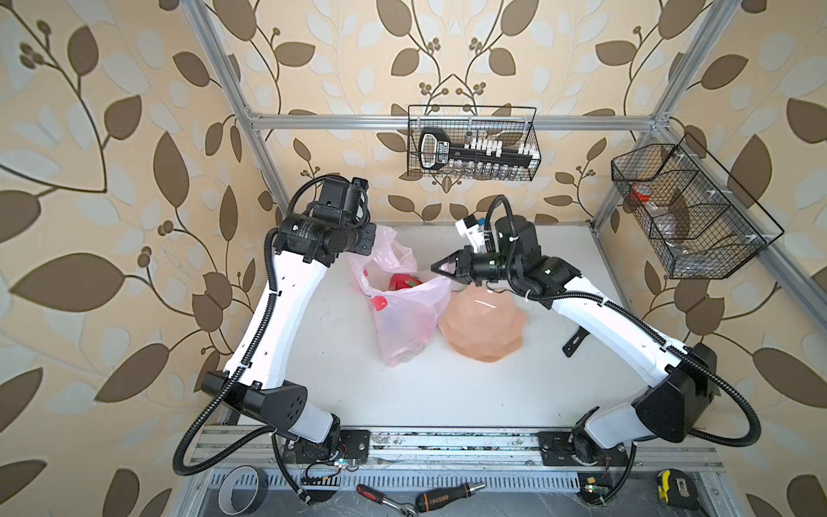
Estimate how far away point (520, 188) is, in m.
1.135
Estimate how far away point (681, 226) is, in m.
0.808
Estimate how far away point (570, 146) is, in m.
0.980
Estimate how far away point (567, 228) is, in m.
1.202
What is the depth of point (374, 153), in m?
1.028
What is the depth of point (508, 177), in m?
0.902
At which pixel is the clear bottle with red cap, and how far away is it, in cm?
(666, 220), 80.3 cm
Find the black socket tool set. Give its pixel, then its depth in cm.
(436, 149), 85.0 cm
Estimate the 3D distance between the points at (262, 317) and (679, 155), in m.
1.004
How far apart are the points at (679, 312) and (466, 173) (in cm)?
70.0
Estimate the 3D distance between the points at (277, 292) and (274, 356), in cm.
8.3
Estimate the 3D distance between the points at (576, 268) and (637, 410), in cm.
22.9
